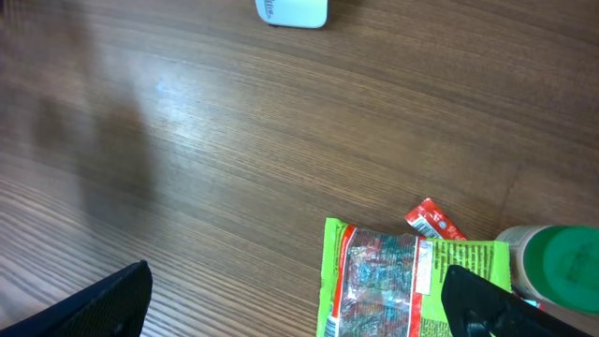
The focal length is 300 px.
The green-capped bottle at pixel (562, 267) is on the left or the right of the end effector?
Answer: I'd say right.
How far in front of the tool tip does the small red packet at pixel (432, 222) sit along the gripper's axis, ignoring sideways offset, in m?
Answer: 0.195 m in the pointing direction.
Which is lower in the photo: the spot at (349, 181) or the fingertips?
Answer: The fingertips are lower in the photo.
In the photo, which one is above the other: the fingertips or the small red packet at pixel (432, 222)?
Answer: The small red packet at pixel (432, 222) appears above the fingertips in the photo.
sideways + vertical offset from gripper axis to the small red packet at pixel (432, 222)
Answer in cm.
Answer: The in-plane displacement from the gripper axis to the small red packet at pixel (432, 222) amounts to 14.2 cm to the right and 11.3 cm down.
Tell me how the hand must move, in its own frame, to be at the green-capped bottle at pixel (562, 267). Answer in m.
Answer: Go 0.208 m to the right, 0.098 m down and 0.112 m forward.
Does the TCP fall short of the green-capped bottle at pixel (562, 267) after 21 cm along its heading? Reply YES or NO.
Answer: NO.
